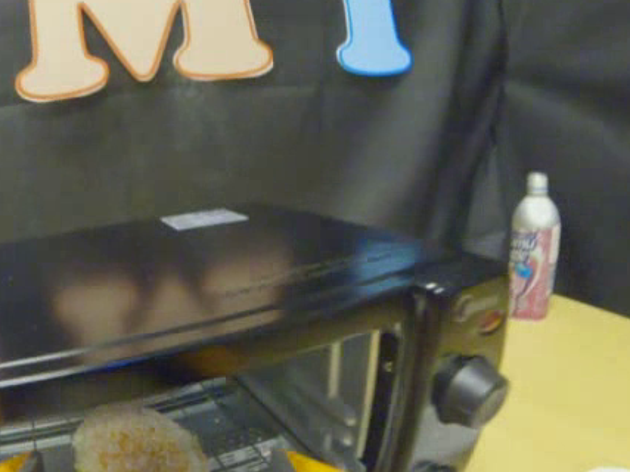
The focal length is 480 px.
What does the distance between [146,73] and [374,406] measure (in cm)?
54.0

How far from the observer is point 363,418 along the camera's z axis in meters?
0.207

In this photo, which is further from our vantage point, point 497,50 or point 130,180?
point 497,50

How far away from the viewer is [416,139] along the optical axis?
0.825m

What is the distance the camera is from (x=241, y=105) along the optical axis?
64.2 centimetres

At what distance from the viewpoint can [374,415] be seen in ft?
0.652

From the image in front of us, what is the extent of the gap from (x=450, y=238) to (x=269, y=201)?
0.425 metres

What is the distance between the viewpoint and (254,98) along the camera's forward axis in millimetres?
651

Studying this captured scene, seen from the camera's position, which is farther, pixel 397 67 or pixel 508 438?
pixel 397 67

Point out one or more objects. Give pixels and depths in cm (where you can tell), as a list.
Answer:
- wire rack (229,427)
- small bottle (534,247): 58.0 cm
- toaster oven (98,309): 14.8 cm

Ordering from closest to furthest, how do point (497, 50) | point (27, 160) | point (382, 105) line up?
point (27, 160)
point (382, 105)
point (497, 50)

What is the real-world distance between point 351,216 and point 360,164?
0.096 metres

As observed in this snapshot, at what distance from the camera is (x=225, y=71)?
61.9 centimetres

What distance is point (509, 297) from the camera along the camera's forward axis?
201 mm

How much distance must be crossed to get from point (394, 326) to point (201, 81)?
0.534 meters

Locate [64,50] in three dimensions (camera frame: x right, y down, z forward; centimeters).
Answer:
(-28.8, -27.3, 49.9)

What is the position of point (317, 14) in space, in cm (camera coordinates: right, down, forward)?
(3.0, -39.0, 68.0)

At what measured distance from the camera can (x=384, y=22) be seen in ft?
2.459
